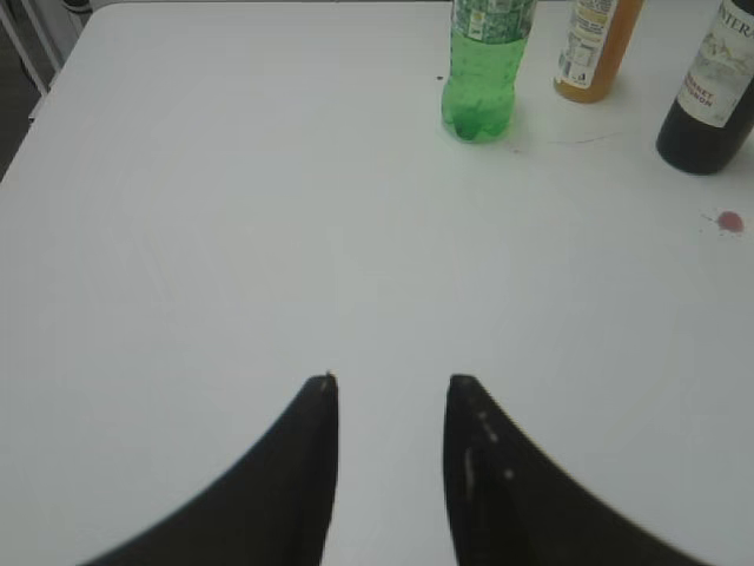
Teleop check — nudging the hand 200 millimeters forward, would it still be short of the white label seen at x=590, y=18? Return JSON. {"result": true}
how far ahead along the gripper direction is the bottle seen at x=490, y=30
I need it in millimetres. Return JSON. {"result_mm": 312}
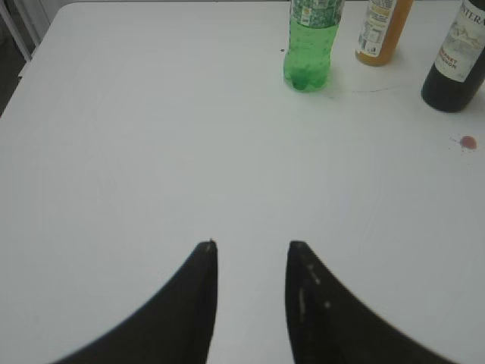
Teleop check — nudging the hand 600 millimeters forward, would it still be short of the bottle seen at x=314, y=18? Return JSON. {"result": false}
how far ahead along the gripper direction is the white label seen at x=380, y=11
I need it in millimetres. Return JSON. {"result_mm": 378}
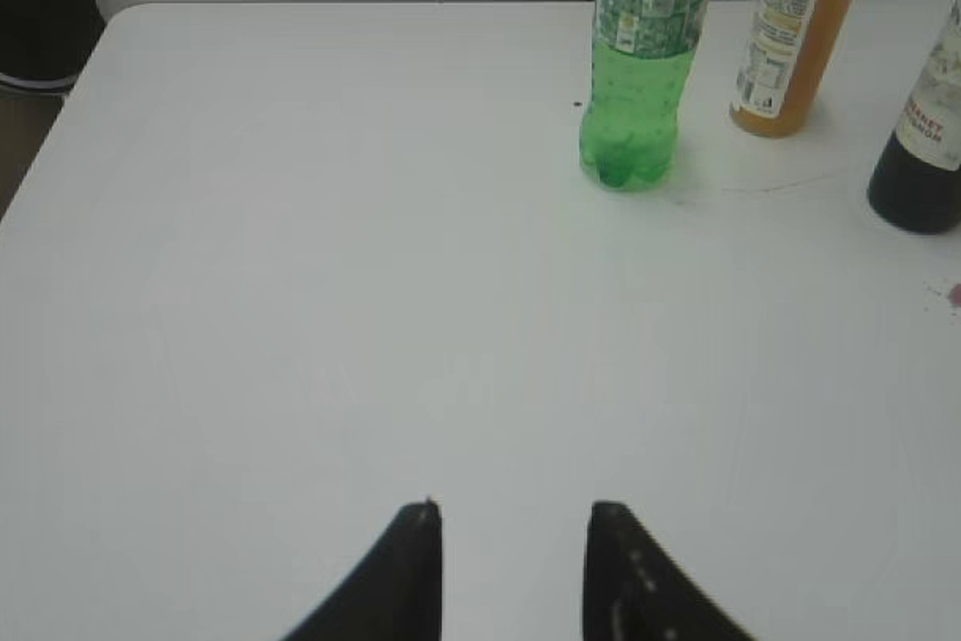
Teleop check — nudging the hand 700 millimeters forward, would it still be short of the white label seen at x=758, y=70? Return JSON. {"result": false}
how far ahead along the gripper direction is the bottle seen at x=643, y=38
I need it in millimetres. Return JSON. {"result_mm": 312}
